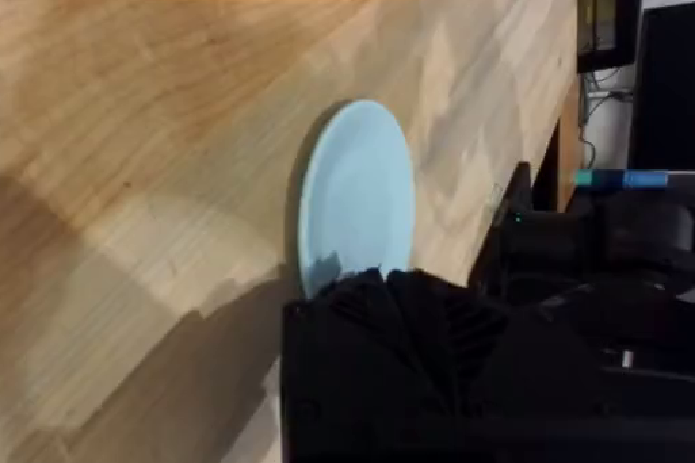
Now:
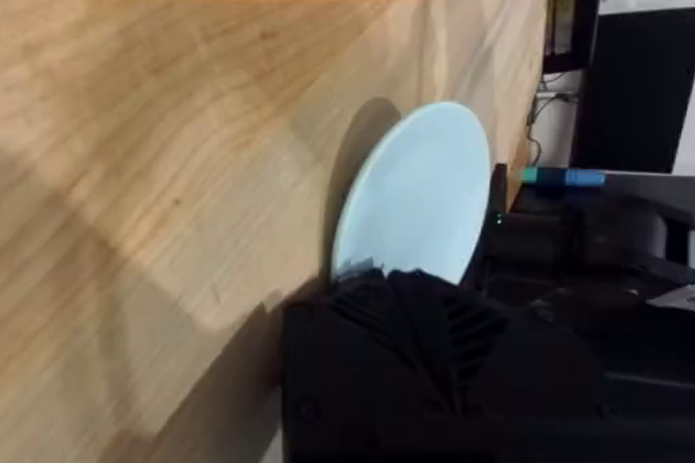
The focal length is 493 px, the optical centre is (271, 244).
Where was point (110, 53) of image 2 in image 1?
[55, 59]
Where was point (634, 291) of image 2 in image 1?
[660, 286]
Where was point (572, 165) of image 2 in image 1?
[631, 167]
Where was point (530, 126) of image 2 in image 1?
[582, 127]
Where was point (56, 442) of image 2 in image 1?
[15, 378]
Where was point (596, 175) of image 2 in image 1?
[658, 175]
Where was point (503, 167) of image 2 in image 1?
[526, 166]
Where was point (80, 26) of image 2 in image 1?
[26, 38]
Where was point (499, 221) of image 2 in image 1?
[517, 219]
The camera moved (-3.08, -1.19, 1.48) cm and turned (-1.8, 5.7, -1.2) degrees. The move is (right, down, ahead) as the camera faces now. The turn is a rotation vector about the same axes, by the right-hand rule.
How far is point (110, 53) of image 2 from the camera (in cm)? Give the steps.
Match in image 1: (55, 59)
Lens distortion: small
Without the rotation = (55, 59) rotated by (1.8, -5.7, 1.2) degrees = (-5, 26)
Disparity in x = -5 - 110 = -115 px
Pixels from centre = -5 - 271 = -276 px
Depth = (focal length · move right - pixels from centre · move ahead) / disparity = (493 · (-3.08) - (-276) · 1.48) / (-115) = (-1518.44 - (-408.48)) / (-115) = -1109.96 / (-115) = 9.7 cm
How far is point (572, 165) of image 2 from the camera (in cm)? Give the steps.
Match in image 1: (631, 167)
Lens distortion: small
Without the rotation = (631, 167) rotated by (1.8, -5.7, 1.2) degrees = (564, 163)
Disparity in x = 564 - 572 = -8 px, too small to triangulate
Depth ≈ 202.9 cm
